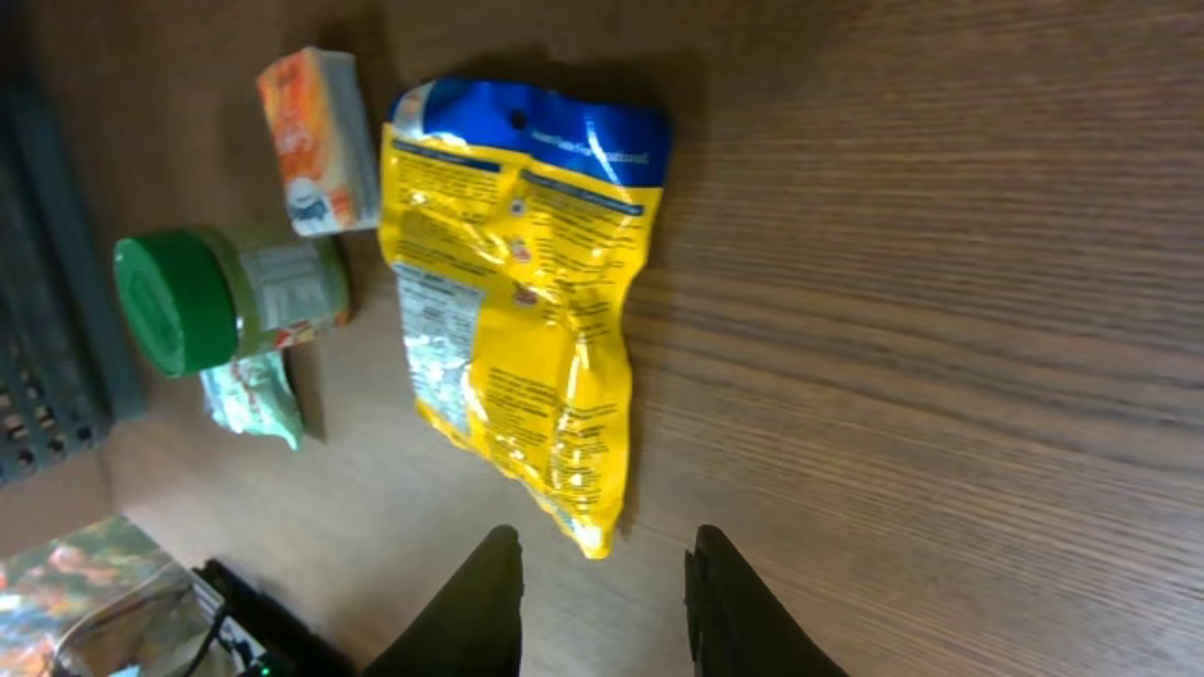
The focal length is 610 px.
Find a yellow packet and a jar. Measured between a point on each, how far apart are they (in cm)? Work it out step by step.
Yellow packet: pixel (520, 168), depth ≈ 21.5 cm
Jar: pixel (222, 301), depth ≈ 26.7 cm
Difference across the image ≈ 14.5 cm
Depth difference = 26.7 − 21.5 = 5.2 cm
Distance = √(difference across the image² + depth difference²) = √(14.5² + 5.2²) = 15.4 cm
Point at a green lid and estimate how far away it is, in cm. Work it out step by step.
Location: (174, 292)
Edge pixels: (156, 233), (196, 371)
Span in the image = √((196 − 156)² + (371 − 233)²) = 144 px
Actual span ≈ 6.2 cm
Distance from the camera = focal length × actual span ÷ span in the image = 610 × 6.2 ÷ 144 = 26.3 cm
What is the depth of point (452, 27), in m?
0.232
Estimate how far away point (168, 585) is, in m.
2.255
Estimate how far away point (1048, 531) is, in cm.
15.5
